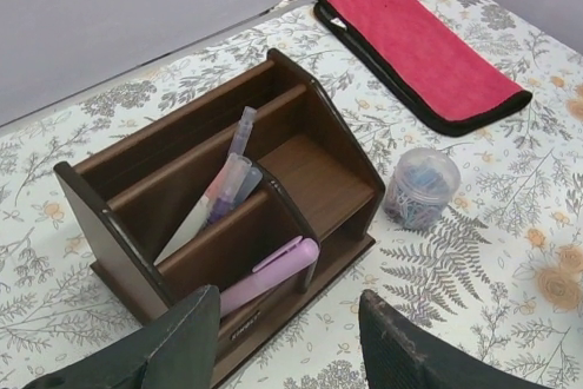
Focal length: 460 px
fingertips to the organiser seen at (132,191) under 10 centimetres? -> No
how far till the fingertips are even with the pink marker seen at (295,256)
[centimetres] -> About 10.3 centimetres
